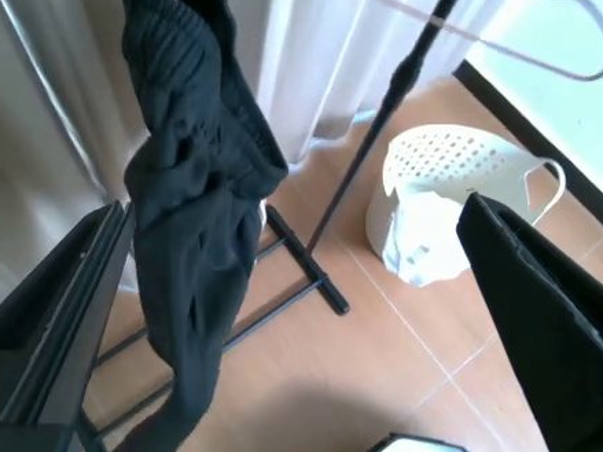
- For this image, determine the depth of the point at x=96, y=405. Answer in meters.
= 1.15
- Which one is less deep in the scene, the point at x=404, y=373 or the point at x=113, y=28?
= point at x=113, y=28
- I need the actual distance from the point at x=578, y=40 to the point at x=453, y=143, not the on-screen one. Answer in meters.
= 0.51
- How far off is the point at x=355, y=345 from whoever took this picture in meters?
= 1.33
